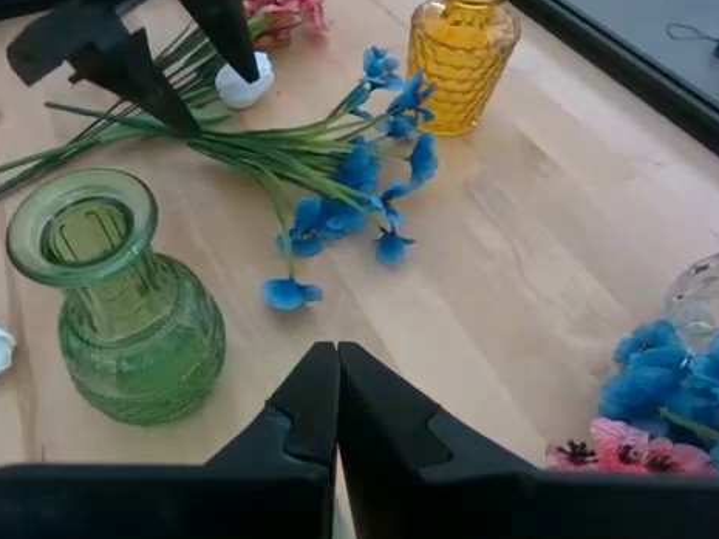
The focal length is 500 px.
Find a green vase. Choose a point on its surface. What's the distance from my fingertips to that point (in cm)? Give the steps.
Where the fingertips would meet: pixel (340, 358), depth: about 10.9 cm
Green vase: pixel (121, 303), depth: about 18.4 cm
Forward = object depth - fingertip depth = 18.4 - 10.9 = 7.5 cm
Right of the fingertips: about -7.3 cm
Down from the fingertips: about -0.7 cm
Total distance = sqrt(forward^2 + right^2 + down^2) = sqrt(7.5^2 + (-7.3)^2 + (-0.7)^2) = 10.5 cm
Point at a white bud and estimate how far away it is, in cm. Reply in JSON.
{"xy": [243, 87], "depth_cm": 38.6}
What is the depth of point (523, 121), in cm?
39.0
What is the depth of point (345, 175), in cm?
32.5
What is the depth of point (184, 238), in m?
0.330
